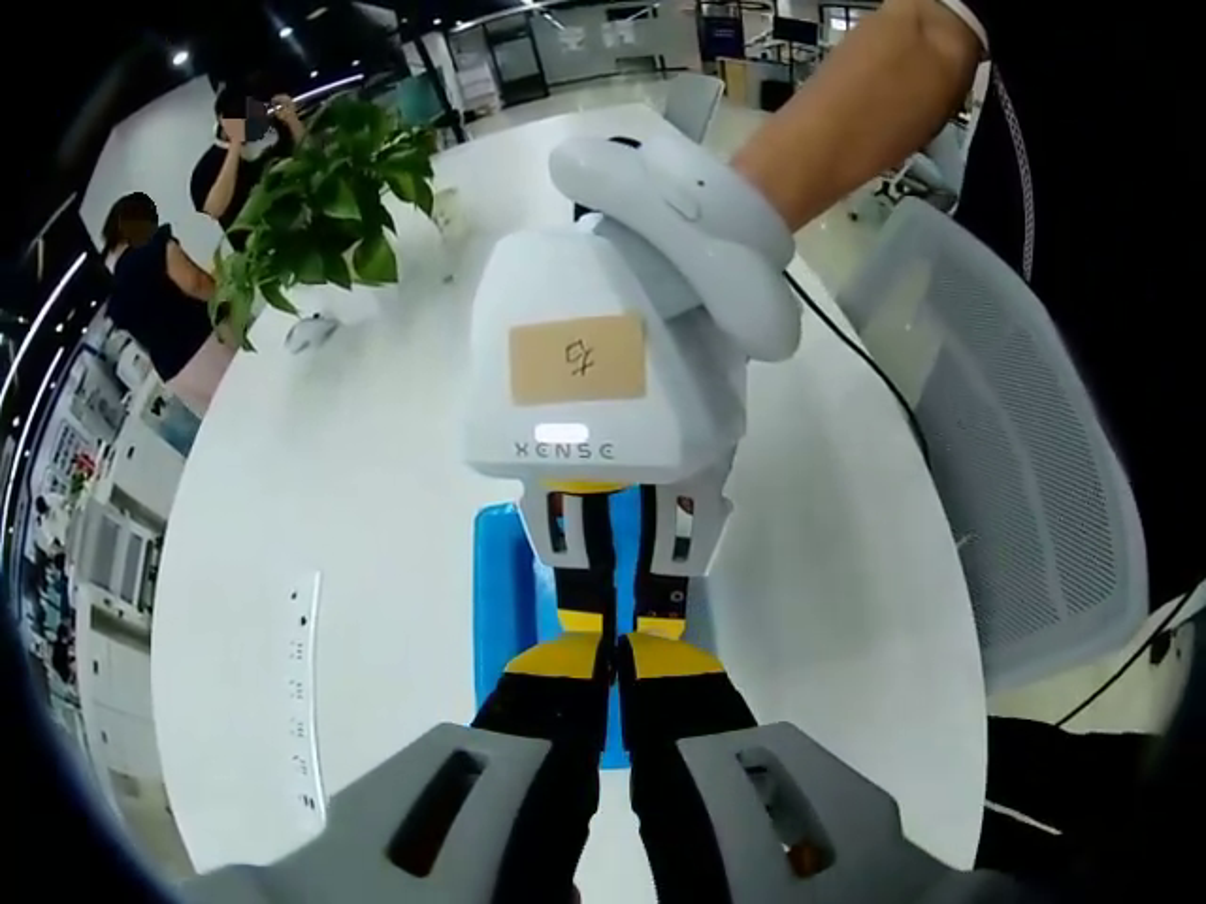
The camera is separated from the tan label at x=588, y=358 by 2.7 in.
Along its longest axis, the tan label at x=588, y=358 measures 1.0 in.
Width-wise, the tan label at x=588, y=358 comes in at 0.6 in.
